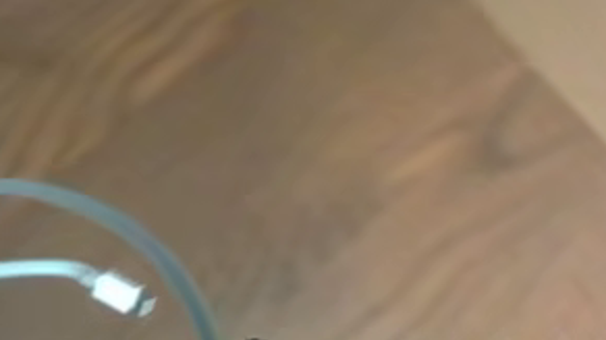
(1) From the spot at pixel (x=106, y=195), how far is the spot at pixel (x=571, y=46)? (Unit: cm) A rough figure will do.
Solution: My estimate is 37 centimeters.
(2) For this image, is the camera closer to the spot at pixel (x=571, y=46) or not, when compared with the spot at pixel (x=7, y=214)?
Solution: No
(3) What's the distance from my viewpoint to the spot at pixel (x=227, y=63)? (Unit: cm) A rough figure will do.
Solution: 51 centimeters from the camera.
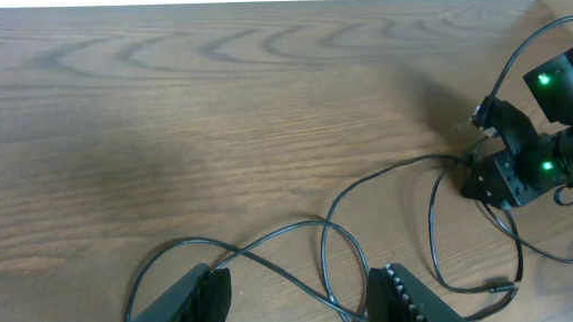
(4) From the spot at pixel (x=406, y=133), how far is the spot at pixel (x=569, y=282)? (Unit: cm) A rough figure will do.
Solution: My estimate is 30 centimeters.
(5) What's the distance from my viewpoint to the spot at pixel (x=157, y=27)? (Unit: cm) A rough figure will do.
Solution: 52 centimeters from the camera.
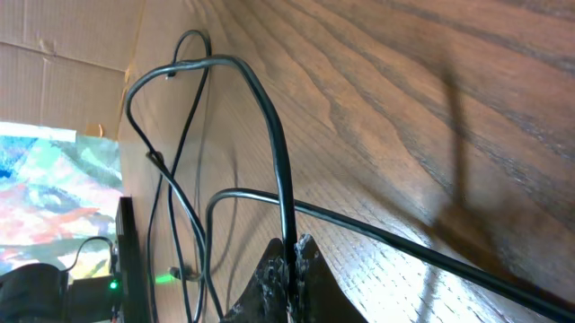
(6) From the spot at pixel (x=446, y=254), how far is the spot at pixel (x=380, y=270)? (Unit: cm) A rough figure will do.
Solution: My estimate is 3 centimeters.
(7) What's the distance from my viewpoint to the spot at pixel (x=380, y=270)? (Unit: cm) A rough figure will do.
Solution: 12 centimeters from the camera.
